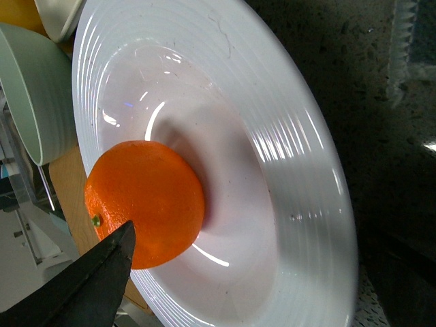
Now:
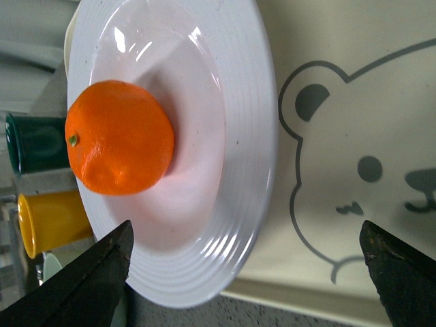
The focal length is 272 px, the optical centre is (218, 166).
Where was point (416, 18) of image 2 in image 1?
out of view
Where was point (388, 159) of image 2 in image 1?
out of view
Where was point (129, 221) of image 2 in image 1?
on the gripper
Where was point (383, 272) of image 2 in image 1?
on the gripper
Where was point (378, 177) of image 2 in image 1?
out of view
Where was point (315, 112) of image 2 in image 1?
out of view
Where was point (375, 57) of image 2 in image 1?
out of view
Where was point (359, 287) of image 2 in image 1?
out of view
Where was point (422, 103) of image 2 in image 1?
out of view
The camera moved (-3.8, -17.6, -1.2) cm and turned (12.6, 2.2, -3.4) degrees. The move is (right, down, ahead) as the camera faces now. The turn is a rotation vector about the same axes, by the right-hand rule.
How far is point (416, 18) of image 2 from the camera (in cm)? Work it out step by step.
Same point in image 1: out of view, so can't triangulate
Depth by eye ≈ 8.5 cm
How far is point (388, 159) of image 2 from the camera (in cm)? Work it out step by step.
Same point in image 1: out of view, so can't triangulate
Depth by eye ≈ 9.5 cm
